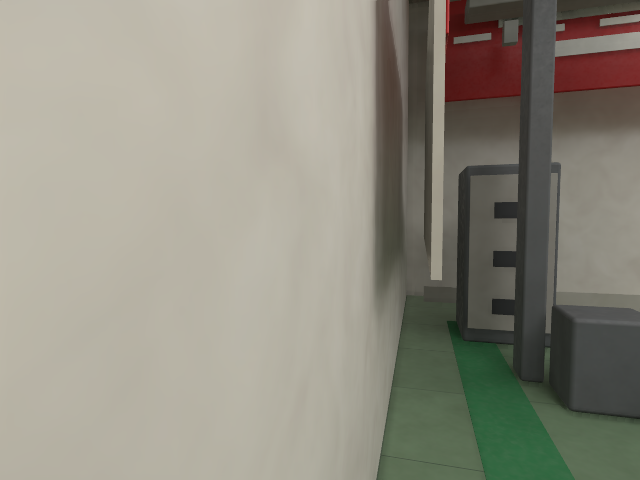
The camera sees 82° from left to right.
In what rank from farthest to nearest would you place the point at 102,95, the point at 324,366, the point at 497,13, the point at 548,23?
the point at 497,13 > the point at 548,23 > the point at 324,366 > the point at 102,95

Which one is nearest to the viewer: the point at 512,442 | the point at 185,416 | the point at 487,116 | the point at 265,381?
the point at 185,416

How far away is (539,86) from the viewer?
101.49 inches

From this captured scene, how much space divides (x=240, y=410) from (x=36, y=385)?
0.250m

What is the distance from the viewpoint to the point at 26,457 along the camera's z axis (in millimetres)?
183

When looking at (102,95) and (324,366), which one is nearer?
(102,95)

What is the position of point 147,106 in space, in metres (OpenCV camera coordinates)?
(-0.122, -0.094, 0.261)

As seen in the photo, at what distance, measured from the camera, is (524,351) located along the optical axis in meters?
2.721

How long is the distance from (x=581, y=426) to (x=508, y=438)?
1.649 feet

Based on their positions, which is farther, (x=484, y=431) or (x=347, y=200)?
(x=484, y=431)

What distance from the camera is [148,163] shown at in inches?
10.34

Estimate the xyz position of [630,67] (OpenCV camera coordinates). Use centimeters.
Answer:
(358.5, -199.2, 426.2)

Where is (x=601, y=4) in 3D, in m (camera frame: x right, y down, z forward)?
(3.194, -2.672, 4.187)

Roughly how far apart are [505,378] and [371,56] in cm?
252.0

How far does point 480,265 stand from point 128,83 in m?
3.642

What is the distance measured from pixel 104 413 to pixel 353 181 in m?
0.916

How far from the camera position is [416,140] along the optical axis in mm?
5483

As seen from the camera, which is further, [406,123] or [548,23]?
[406,123]

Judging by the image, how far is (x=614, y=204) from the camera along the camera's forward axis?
192.45 inches

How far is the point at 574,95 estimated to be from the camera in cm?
492.1

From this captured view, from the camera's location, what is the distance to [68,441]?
0.205m

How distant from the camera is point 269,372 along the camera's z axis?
0.480m

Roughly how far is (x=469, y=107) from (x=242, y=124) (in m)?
5.629
